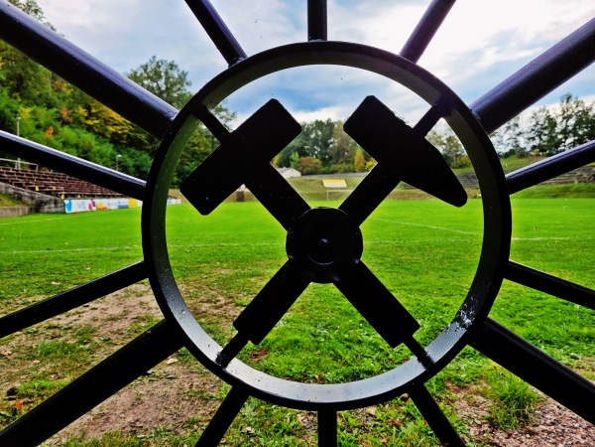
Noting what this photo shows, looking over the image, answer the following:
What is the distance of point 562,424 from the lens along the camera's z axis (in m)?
1.69

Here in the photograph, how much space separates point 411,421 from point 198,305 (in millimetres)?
2461

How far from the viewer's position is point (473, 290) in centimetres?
101

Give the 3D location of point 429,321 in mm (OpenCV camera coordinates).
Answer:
(1102, 813, 3061)

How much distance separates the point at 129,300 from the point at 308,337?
218cm

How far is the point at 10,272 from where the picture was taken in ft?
17.1

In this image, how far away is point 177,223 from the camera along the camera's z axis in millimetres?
13305

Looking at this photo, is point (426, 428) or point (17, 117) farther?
point (17, 117)

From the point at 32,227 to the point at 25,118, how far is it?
3.63 meters

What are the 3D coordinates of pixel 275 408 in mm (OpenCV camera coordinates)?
(-114, 944, 1877)

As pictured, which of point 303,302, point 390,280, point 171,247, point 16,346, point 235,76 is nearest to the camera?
point 235,76

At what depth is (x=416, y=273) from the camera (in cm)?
484

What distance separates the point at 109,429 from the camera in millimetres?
1716

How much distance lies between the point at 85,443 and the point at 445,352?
5.28ft

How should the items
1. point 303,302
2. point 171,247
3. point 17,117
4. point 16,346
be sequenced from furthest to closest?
1. point 17,117
2. point 171,247
3. point 303,302
4. point 16,346

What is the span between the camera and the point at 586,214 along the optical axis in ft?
43.0

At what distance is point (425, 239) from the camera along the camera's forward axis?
313 inches

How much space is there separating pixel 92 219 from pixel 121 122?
44.3 ft

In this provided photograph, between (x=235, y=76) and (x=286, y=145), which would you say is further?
(x=286, y=145)

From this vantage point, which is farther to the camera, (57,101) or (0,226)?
(0,226)

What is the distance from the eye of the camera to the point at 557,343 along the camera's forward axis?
8.61 ft

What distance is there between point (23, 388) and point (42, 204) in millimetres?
20203

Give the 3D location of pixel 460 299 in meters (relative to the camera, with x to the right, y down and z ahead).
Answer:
(1.65, 0.77, 3.71)
